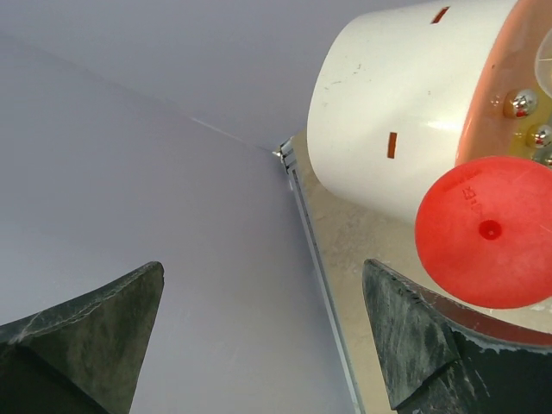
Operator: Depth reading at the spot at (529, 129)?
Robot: About 29.7cm.
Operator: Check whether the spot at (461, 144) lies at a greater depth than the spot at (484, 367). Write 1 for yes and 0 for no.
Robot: 1
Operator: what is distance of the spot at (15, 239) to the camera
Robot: Roughly 33.6cm.
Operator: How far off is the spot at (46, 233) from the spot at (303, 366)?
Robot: 40.2cm or so.
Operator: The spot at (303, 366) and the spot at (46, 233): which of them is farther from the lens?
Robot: the spot at (303, 366)
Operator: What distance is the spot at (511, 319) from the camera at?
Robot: It's about 40.1cm away.
